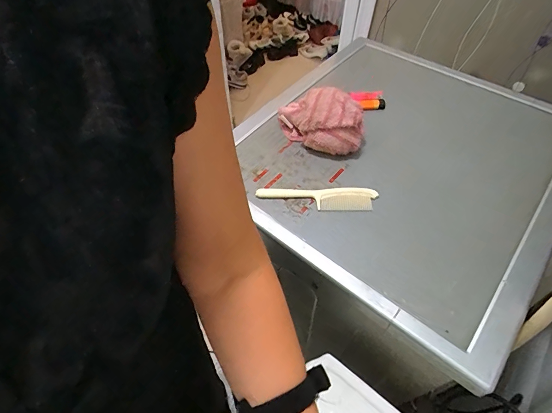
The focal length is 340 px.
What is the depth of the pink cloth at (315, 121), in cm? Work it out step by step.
Opposite edges: (278, 121), (363, 121)
Actual size ~ 15.7 cm
Size in pixels = 363 - 278 = 85 px
Distance = focal length * actual size / size in pixels = 340 * 15.7 / 85 = 62.8 cm
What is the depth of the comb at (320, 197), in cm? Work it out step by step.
Opposite edges: (255, 196), (379, 196)
Actual size ~ 20.6 cm
Size in pixels = 379 - 255 = 124 px
Distance = focal length * actual size / size in pixels = 340 * 20.6 / 124 = 56.5 cm
